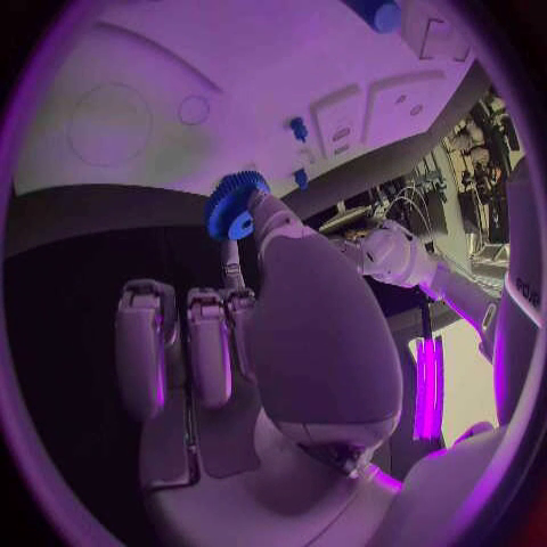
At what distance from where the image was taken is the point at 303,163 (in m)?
0.217

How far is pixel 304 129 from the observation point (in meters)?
0.129

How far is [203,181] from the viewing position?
171 millimetres

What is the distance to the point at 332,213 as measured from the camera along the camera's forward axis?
5.034 ft

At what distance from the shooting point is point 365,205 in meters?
1.331

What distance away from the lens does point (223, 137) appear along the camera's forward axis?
120 millimetres

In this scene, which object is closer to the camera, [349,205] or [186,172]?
[186,172]

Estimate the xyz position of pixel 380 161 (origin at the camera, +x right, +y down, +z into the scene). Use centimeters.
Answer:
(25.9, -20.9, 26.6)

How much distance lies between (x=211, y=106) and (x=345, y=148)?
198 mm

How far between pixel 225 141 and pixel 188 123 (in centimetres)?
4.3

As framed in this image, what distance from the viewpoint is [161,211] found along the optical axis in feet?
0.641

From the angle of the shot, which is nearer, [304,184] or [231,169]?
[231,169]

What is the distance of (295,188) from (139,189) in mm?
279

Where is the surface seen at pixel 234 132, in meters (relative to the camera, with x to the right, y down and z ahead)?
(-0.033, -0.106, 0.120)

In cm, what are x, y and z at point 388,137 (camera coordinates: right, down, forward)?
(19.7, -18.0, 16.9)

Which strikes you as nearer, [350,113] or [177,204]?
[350,113]

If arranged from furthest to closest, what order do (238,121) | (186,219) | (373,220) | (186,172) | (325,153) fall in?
(373,220)
(186,219)
(325,153)
(186,172)
(238,121)

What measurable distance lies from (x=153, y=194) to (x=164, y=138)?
9.2cm

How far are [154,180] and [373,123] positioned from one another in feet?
0.878

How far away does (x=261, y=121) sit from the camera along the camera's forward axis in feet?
0.388

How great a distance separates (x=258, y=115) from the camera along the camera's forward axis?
110 mm

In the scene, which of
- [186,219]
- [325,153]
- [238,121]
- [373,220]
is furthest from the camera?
[373,220]

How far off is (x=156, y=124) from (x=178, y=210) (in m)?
0.159
